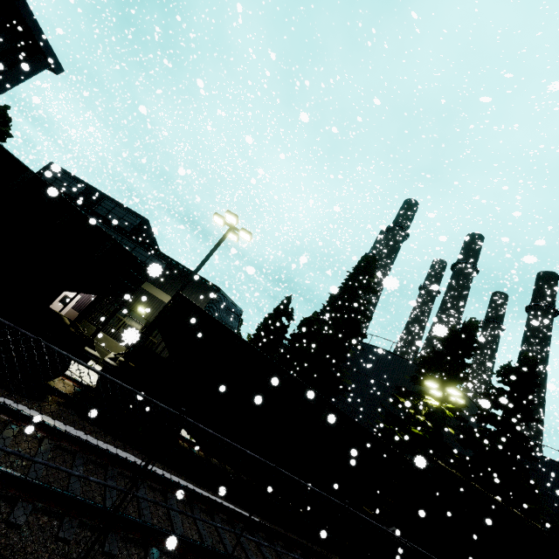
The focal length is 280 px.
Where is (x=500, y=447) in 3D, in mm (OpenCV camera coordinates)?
(11710, 8892, 14781)

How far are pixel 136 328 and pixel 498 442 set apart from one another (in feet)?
83.7

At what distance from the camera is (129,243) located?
19766 millimetres

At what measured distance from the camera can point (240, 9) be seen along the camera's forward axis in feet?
18.6

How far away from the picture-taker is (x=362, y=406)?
24.9 meters

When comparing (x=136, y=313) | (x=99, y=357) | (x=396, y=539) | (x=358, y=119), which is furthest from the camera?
(x=136, y=313)

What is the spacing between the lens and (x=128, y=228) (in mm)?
23562

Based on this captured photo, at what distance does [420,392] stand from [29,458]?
835 inches

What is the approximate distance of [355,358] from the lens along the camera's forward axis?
27891mm

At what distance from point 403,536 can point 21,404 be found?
50.4 ft

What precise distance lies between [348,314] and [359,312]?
206 centimetres

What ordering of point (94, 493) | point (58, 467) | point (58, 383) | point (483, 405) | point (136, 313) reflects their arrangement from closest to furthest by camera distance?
point (58, 467) < point (94, 493) < point (483, 405) < point (58, 383) < point (136, 313)

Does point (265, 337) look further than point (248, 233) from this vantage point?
Yes

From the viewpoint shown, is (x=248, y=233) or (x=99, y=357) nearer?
(x=99, y=357)

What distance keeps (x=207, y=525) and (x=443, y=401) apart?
664 inches

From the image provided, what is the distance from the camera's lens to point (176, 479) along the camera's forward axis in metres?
8.17

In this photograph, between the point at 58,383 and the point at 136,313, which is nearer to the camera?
the point at 58,383

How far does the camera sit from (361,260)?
26.5 metres

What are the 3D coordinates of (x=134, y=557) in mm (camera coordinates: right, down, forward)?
(-2211, 4230, 4250)

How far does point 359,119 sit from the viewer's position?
6965 mm

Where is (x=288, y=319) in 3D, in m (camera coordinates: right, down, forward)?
(0.67, 2.92, 20.56)

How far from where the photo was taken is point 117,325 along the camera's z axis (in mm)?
17484

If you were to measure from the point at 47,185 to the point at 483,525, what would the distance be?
20294 millimetres
